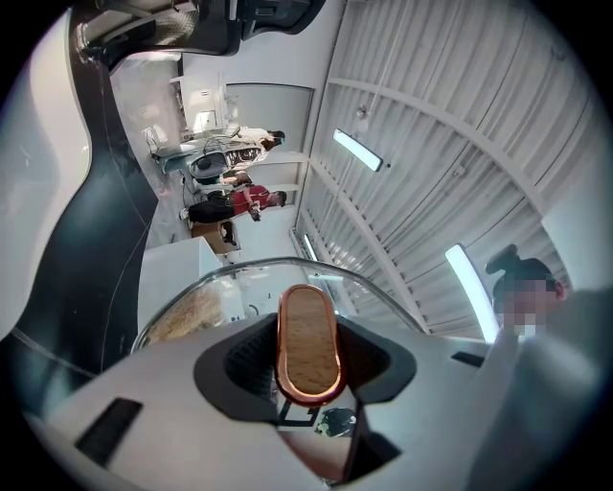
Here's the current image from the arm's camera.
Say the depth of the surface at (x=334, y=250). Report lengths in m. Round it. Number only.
3.78
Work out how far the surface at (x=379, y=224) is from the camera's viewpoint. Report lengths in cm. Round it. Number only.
226
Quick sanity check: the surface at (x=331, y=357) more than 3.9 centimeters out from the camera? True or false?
true
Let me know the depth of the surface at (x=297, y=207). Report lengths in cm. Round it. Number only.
510
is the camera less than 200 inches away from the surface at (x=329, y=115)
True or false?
true
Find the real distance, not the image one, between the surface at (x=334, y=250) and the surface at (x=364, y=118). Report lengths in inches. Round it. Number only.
116
